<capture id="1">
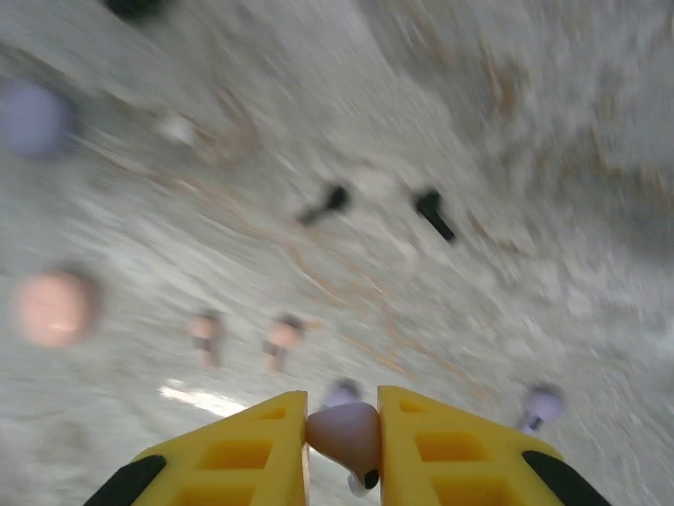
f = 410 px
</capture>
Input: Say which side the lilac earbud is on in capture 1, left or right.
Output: right
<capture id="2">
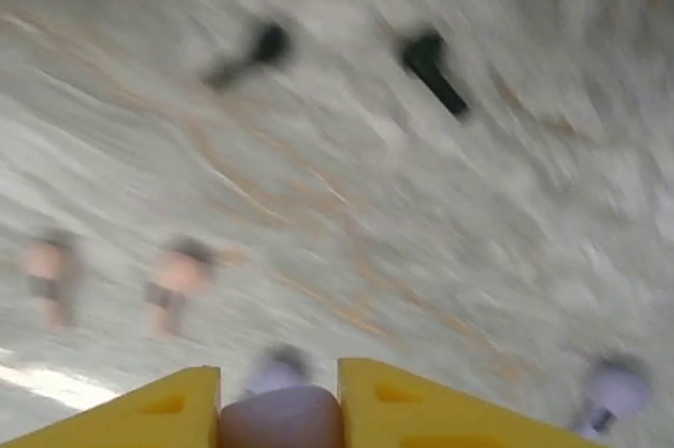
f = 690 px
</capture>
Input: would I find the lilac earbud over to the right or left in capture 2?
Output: right
